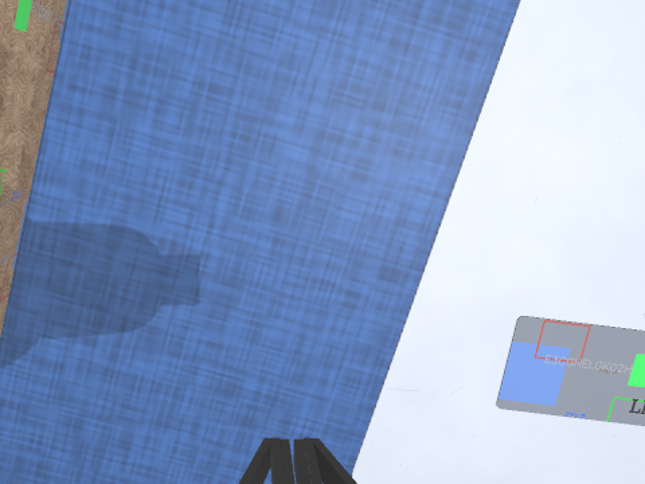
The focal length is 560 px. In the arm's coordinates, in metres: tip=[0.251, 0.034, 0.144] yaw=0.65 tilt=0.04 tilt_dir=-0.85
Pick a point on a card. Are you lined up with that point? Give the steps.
Card: pixel (585, 370)
Where the gripper would land: (267, 264)
Offset right in the image ≈ 0.171 m
Offset up in the image ≈ -0.057 m
Image right, in the arm's axes = (cos(yaw), sin(yaw)) = (cos(0.65), sin(0.65)) = (0.796, 0.605)
Image up, in the arm's axes = (-sin(yaw), cos(yaw)) = (-0.605, 0.796)
Move = offset right × image right + offset up × image up = 0.171 × (0.796, 0.605) + (-0.057) × (-0.605, 0.796) = (0.171, 0.058) m
Target = tip + move = (0.251, 0.034) + (0.171, 0.058) = (0.422, 0.092) m
Distance to move = √(0.171² + 0.058²) = 0.181 m
Lined up (within 0.02 m)? 0.181 ≥ 0.02, so no
